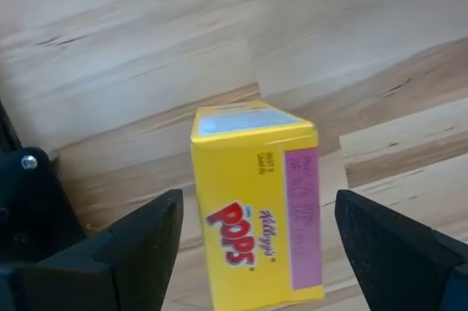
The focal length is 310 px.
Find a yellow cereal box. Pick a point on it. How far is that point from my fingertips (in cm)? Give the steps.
Where the fingertips would meet: at (264, 205), depth ≈ 11.0 cm
Yellow cereal box: at (256, 206), depth ≈ 11.2 cm
Ahead = object depth − fingertip depth = 11.2 − 11.0 = 0.2 cm
Right of the fingertips ≈ -0.2 cm
Down from the fingertips ≈ 0.1 cm
Distance = √(ahead² + right² + down²) = √(0.2² + (-0.2)² + 0.1²) = 0.3 cm
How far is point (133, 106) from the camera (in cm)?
21.5
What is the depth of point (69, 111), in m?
0.213
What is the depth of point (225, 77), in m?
0.215
